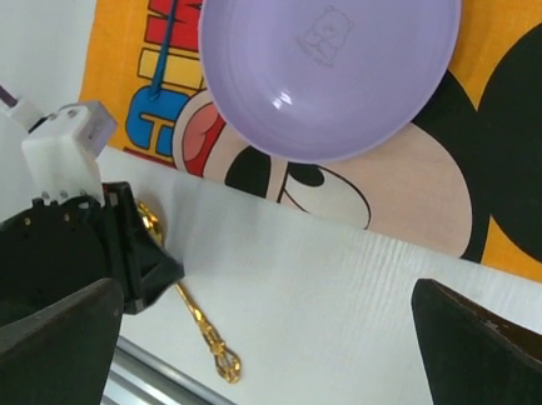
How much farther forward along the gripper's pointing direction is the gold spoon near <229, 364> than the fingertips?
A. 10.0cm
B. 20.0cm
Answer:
A
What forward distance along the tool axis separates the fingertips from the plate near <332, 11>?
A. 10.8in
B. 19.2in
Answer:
A
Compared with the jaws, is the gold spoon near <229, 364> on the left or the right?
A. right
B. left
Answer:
B
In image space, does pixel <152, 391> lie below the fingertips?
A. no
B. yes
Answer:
B
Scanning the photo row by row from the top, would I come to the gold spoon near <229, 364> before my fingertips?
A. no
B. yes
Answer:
A
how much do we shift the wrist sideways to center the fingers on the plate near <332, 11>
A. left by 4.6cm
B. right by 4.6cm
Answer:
B
